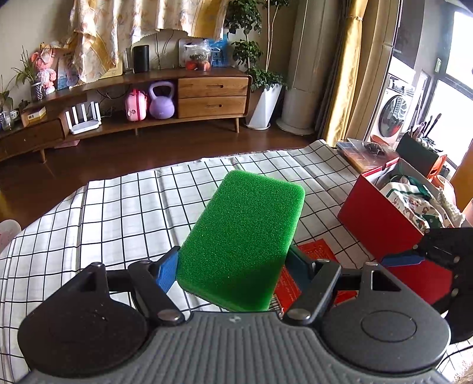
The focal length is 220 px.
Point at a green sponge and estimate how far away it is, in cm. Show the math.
Location: (232, 255)
Edge pixels: (196, 223), (286, 255)
Size in the image = √((286 - 196)² + (255 - 223)²) = 96 px
Physical size ≈ 6.4 cm
Depth = focal length · physical size / size in the image = 220 · 6.4 / 96 = 14.7 cm
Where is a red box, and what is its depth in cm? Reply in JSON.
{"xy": [367, 214], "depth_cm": 33.1}
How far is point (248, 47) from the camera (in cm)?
137.3
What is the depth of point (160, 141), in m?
1.516
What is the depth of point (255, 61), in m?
1.470
